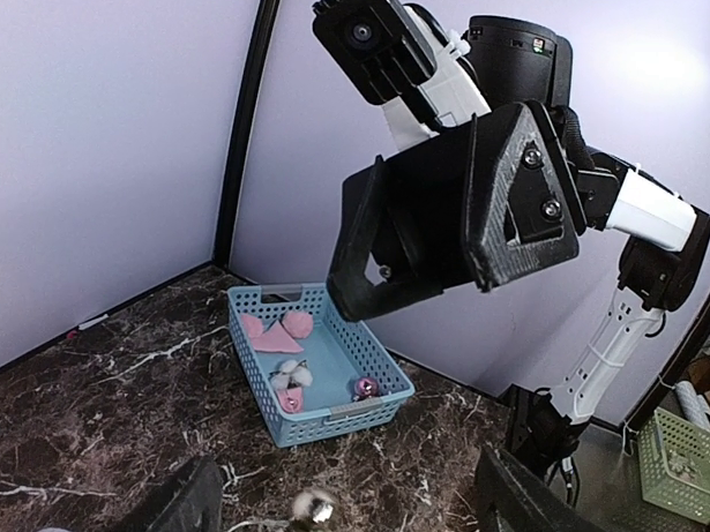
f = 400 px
Prompt: What is the depth value of the point at column 113, row 235? Answer in cm.
Response: approx. 60 cm

Prompt: What is the depth value of the point at column 335, row 277? Answer in cm.
Response: approx. 12 cm

Prompt: What is the depth value of the point at column 557, row 332? Answer in cm.
Response: approx. 69 cm

Prompt: What is the depth value of the point at column 249, row 43? Answer in cm.
Response: approx. 71 cm

Prompt: What is the depth value of the point at column 88, row 345? Answer in cm.
Response: approx. 53 cm

Prompt: What is the depth value of the point at column 417, row 486? Answer in cm.
Response: approx. 49 cm

Prompt: How far off is the point at column 149, row 154 from whoever took this picture? Answer in cm.
Response: approx. 61 cm

